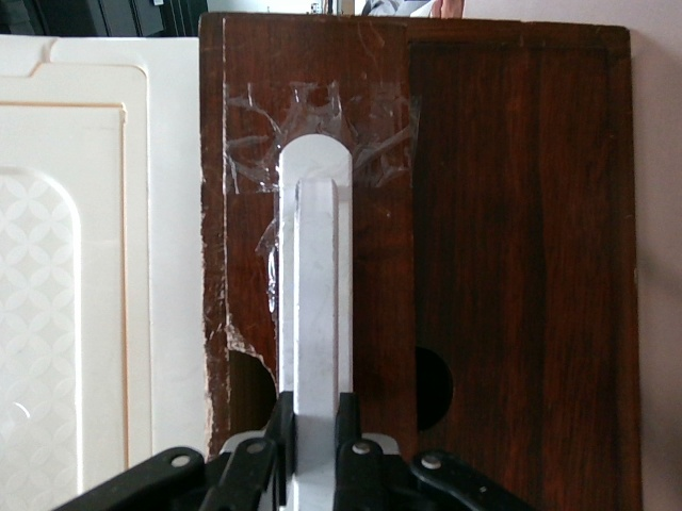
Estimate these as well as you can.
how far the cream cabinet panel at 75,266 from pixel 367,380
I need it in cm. ~15.1 centimeters.
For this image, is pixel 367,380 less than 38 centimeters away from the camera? Yes.
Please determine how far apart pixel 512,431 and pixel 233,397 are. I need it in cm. ~13.5 centimeters.
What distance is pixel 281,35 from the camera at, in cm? ~17.2 centimeters.
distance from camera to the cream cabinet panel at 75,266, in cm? ~20.0 centimeters.
